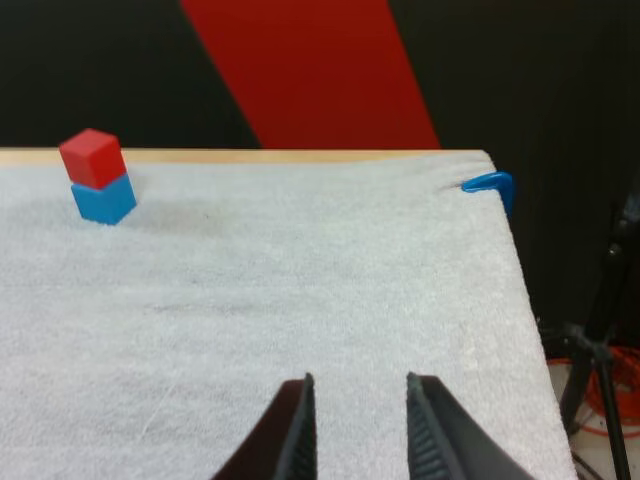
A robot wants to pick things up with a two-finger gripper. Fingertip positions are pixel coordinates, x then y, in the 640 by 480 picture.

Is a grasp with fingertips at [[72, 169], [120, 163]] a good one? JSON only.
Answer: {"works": false, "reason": "too_narrow"}

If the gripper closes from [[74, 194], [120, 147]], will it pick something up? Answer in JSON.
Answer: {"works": true}

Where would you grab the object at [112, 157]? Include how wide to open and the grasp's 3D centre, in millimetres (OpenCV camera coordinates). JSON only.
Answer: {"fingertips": [[65, 188], [127, 150]], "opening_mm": 79, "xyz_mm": [-227, -80, 608]}

